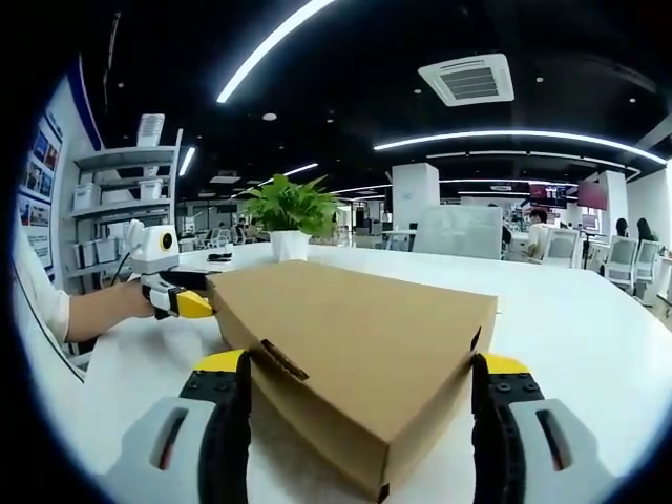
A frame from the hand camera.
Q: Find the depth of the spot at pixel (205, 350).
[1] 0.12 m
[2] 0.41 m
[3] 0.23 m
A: [3] 0.23 m
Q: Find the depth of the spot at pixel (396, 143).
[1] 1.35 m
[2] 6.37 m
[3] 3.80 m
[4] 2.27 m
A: [3] 3.80 m
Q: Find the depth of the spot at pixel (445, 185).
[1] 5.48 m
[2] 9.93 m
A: [1] 5.48 m
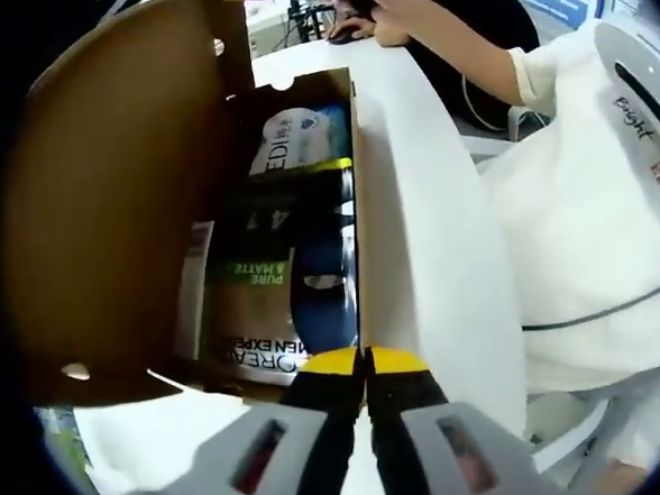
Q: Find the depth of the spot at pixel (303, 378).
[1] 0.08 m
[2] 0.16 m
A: [1] 0.08 m
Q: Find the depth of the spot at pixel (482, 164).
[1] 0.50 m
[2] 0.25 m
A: [2] 0.25 m
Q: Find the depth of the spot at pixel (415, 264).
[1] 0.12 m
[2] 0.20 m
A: [2] 0.20 m
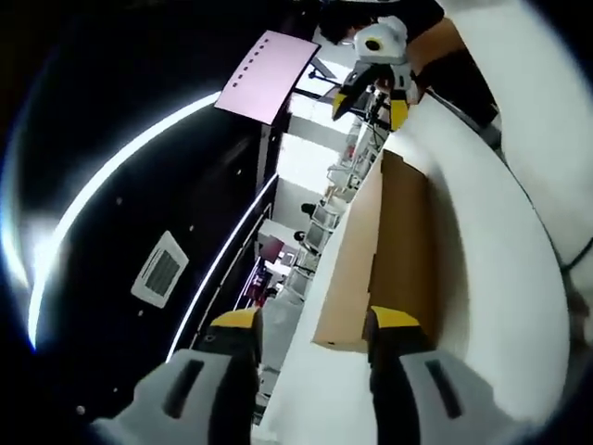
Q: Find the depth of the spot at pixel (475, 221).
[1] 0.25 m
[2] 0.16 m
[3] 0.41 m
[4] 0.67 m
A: [2] 0.16 m
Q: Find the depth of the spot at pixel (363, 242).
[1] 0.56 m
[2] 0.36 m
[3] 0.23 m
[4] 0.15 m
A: [3] 0.23 m
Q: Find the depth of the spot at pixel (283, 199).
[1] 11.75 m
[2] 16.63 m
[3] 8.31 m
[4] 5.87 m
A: [4] 5.87 m
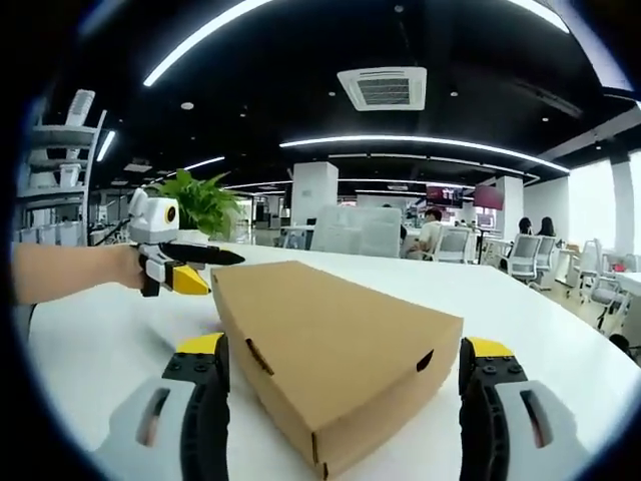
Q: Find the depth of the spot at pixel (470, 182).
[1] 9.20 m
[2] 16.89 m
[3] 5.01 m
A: [3] 5.01 m
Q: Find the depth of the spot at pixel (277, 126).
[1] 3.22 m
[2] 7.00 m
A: [1] 3.22 m
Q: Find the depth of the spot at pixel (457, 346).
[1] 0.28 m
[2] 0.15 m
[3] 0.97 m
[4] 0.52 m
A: [2] 0.15 m
